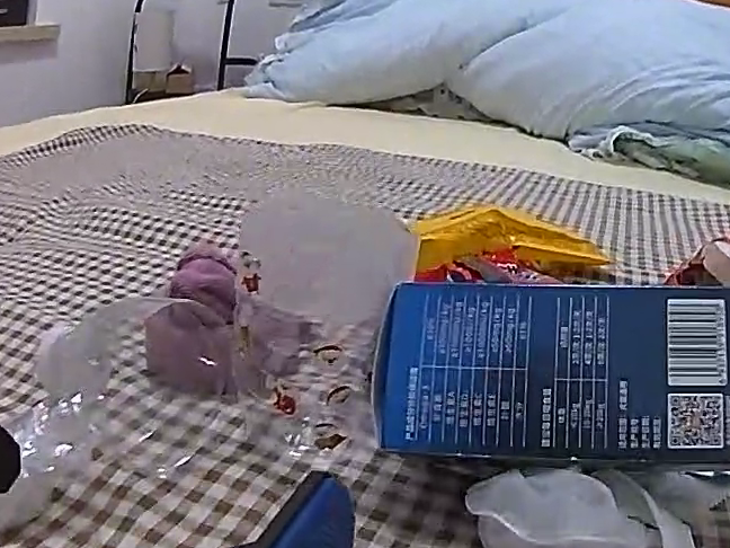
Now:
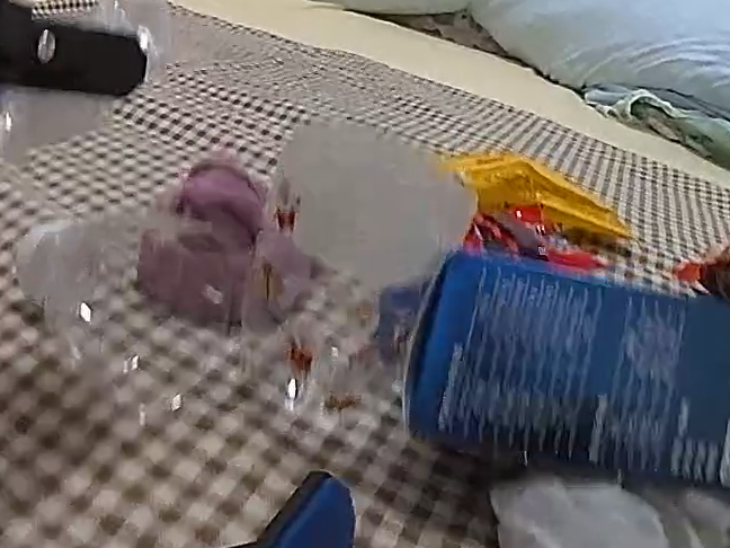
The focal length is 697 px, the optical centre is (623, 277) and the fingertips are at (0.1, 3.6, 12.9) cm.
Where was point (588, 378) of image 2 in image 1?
[530, 374]
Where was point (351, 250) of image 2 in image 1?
[314, 299]
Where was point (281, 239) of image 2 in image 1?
[253, 303]
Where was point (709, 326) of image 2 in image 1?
[636, 308]
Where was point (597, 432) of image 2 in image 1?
[546, 422]
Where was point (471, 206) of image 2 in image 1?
[412, 243]
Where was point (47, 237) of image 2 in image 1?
[58, 340]
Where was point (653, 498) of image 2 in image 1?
[610, 475]
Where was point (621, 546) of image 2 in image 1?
[573, 519]
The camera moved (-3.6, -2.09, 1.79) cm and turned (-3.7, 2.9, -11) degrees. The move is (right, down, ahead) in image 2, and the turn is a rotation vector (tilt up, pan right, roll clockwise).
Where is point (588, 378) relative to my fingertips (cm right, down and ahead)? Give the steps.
In image 1: (530, 374)
Lens distortion: small
Without the rotation = (530, 374) rotated by (3.7, -2.9, 11) degrees = (482, 306)
Shift in x = 482 − 588 = -106 px
Pixels from centre = 482 − 623 = -141 px
Depth = (focal length × move right − pixels from centre × move ahead) ÷ shift = (697 × (-3.6) − (-141) × 1.79) ÷ (-106) = (-2509.2 − (-252.39)) ÷ (-106) = -2256.81 ÷ (-106) = 21.3 cm
Right of the camera = (x − centre x) × depth ÷ focal length = (588 − 623) × 21.3 ÷ 697 = -1.1 cm
Down from the camera = (y − centre y) × depth ÷ focal length = (378 − 277) × 21.3 ÷ 697 = 3.1 cm
From the fingertips = (right, down, depth) − fingertips = (-1.1, 3.1, 21.3) − (0.1, 3.6, 12.9) = (-1.2, -0.5, 8.4) cm
Would closing now pinch that exact spot? no
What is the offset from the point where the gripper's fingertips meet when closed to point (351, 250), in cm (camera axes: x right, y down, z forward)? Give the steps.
In image 1: (314, 299)
Lens distortion: too large to triangulate
Depth ≈ 20.2 cm
Right of the camera ≈ -8.3 cm
Down from the camera ≈ -0.8 cm
From the fingertips = (right, down, depth) − fingertips = (-8.3, -0.8, 20.2) − (0.1, 3.6, 12.9) = (-8.4, -4.4, 7.3) cm
Would closing now pinch that exact spot? no
